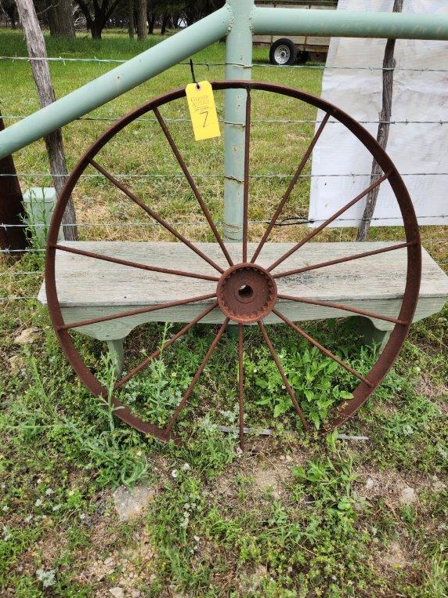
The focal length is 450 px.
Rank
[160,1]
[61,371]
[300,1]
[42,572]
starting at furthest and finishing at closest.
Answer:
[160,1]
[300,1]
[61,371]
[42,572]

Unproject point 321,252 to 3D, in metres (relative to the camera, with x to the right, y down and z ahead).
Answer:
(0.49, -0.23, 2.25)

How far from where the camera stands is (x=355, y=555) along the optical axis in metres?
1.61

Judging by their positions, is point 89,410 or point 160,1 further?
point 160,1

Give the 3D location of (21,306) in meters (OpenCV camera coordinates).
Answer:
(-1.15, 0.04, 2.57)

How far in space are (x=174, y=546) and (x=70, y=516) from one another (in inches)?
16.3

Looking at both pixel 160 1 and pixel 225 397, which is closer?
pixel 225 397

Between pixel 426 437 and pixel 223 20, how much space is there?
189 cm

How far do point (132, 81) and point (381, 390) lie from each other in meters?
1.72

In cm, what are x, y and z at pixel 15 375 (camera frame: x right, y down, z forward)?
(-101, 37, 219)

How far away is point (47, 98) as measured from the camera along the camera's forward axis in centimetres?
206

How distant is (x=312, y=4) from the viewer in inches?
426

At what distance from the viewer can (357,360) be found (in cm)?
220

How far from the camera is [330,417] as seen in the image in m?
2.03

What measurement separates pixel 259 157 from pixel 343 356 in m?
2.71

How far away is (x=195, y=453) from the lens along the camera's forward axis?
75.0 inches

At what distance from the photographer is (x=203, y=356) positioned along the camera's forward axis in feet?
7.51

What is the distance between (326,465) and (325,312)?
65 centimetres

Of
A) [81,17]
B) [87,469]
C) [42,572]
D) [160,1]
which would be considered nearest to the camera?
[42,572]

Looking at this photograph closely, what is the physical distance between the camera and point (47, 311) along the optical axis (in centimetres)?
245

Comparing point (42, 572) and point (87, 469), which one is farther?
point (87, 469)

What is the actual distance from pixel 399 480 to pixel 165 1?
2576cm

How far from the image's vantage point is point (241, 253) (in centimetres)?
212
